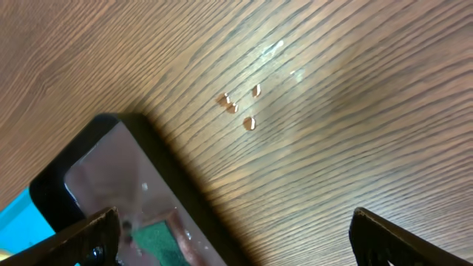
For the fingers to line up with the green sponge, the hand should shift 4 in left.
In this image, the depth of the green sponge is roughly 10 in.
